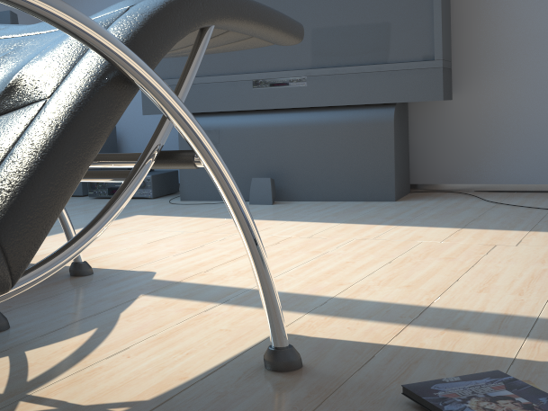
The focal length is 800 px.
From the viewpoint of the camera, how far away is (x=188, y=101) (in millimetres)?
4452

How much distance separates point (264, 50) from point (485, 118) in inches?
48.0

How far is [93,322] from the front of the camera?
192 centimetres

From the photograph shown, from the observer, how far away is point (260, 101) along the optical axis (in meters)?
4.31

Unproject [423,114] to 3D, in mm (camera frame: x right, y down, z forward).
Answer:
(812, -498, 4446)

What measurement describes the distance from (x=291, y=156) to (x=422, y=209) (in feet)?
2.65

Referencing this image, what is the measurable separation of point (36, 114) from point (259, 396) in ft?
2.09

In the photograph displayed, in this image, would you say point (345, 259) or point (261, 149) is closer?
point (345, 259)

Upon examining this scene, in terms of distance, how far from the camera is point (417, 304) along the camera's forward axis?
2007 millimetres

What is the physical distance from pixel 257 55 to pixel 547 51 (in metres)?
1.47

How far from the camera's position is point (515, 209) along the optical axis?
3621 millimetres

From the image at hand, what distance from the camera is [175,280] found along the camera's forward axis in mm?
2376

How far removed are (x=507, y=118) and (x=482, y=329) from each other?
2.70 metres

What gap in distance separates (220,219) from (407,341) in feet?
6.68

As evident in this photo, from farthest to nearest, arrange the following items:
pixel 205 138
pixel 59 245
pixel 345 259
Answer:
pixel 59 245
pixel 345 259
pixel 205 138

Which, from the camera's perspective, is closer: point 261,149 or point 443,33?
point 443,33

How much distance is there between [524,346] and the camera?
1646mm

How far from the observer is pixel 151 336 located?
178 cm

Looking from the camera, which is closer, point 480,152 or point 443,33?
point 443,33

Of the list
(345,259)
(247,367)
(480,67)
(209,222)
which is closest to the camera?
(247,367)

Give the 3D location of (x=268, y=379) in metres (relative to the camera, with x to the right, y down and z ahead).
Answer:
(-0.01, 0.32, 1.48)

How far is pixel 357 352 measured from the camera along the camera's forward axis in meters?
1.64

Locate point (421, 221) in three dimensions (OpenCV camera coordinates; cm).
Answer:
(61, 7, 338)
